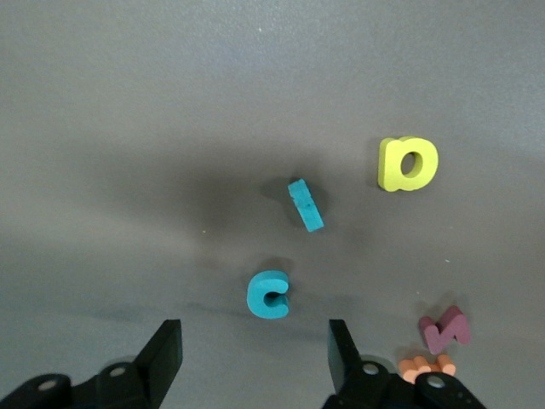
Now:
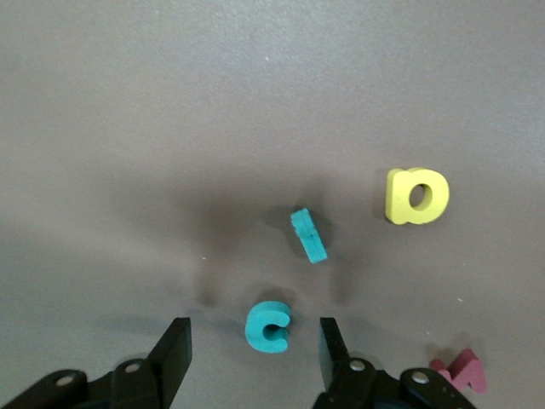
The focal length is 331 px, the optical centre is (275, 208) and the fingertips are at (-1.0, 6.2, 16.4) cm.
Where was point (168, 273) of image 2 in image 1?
[166, 249]
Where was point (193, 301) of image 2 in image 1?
[194, 273]
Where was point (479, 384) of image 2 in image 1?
[464, 336]
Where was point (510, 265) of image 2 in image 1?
[493, 226]
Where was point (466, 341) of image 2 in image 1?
[452, 298]
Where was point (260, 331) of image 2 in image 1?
[261, 299]
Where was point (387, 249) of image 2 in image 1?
[380, 215]
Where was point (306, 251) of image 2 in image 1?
[304, 220]
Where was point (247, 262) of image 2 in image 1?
[246, 234]
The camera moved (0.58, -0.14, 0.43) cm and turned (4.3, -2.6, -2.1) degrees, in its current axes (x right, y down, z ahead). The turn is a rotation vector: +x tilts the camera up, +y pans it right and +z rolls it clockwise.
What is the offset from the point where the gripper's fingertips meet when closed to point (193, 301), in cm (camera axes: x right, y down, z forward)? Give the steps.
Match in image 1: (194, 273)
Lens distortion: small
Without the rotation = (194, 273) rotated by (-4.3, 2.6, 2.1) degrees = (206, 296)
Shift in x = 206 − 193 = 13 px
Pixels from centre = 206 − 275 = -69 px
Depth = (focal length × move right − pixels from centre × move ahead) / shift = (331 × 0.58 − (-69) × 0.43) / 13 = (191.98 − (-29.67)) / 13 = 221.65 / 13 = 17.1 cm
Right of the camera = (x − centre x) × depth / focal length = (193 − 275) × 17.1 / 331 = -4.2 cm
Down from the camera = (y − centre y) × depth / focal length = (301 − 208) × 17.1 / 331 = 4.8 cm
From the fingertips = (right, down, depth) − fingertips = (-4.2, 4.8, 17.1) − (-1.0, 6.2, 16.4) = (-3.2, -1.4, 0.7) cm
Would closing now pinch that exact spot? maybe
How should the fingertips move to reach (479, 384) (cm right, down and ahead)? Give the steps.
Match in image 1: (464, 336)
Lens distortion: small
Without the rotation = (464, 336) rotated by (-4.3, 2.6, 2.1) degrees = (486, 377)
Shift in x = 486 − 479 = 7 px, too small to triangulate
Depth ≈ 16.5 cm
Right of the camera ≈ 10.3 cm
Down from the camera ≈ 8.9 cm
From the fingertips = (right, down, depth) − fingertips = (10.3, 8.9, 16.5) − (-1.0, 6.2, 16.4) = (11.3, 2.7, 0.1) cm
Would closing now pinch that exact spot? no
